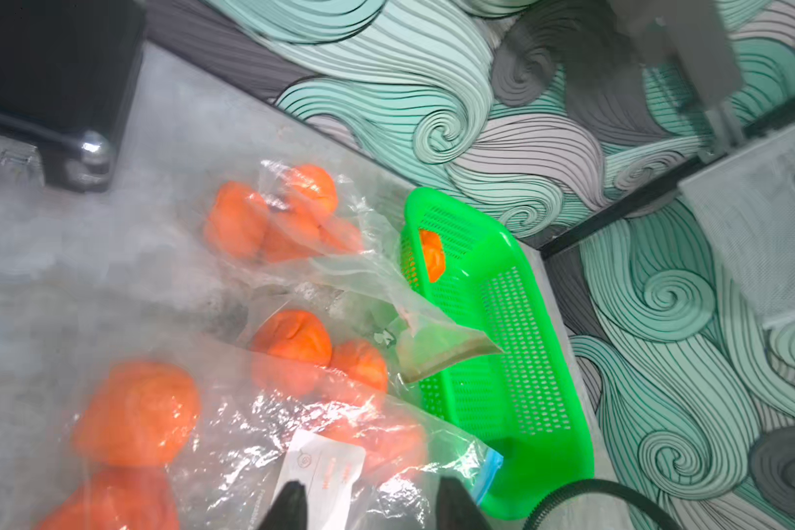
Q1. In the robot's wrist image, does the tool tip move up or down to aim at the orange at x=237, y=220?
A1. Move the hand up.

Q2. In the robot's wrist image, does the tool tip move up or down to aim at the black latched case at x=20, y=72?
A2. Move the hand up.

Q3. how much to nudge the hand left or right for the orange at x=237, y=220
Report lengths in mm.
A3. My estimate is 123 millimeters to the left.

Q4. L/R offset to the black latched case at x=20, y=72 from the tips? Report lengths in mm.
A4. It comes to 256 millimeters to the left.

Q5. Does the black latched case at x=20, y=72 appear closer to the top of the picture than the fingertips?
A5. Yes.

